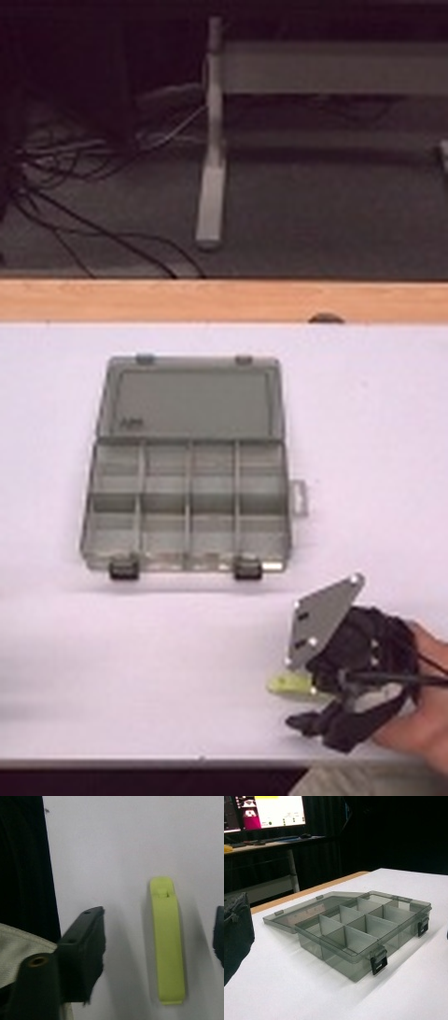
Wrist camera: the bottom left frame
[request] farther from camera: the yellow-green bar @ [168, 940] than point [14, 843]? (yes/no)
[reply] no
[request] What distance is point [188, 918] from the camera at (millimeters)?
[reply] Point [188, 918] sits about 110 millimeters away.
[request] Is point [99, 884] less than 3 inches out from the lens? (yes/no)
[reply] no
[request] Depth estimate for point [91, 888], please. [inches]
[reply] Depth: 4.7 inches.
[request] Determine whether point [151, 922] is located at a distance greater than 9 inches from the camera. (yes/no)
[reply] no
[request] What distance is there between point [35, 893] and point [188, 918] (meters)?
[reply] Somewhere around 0.117 meters.
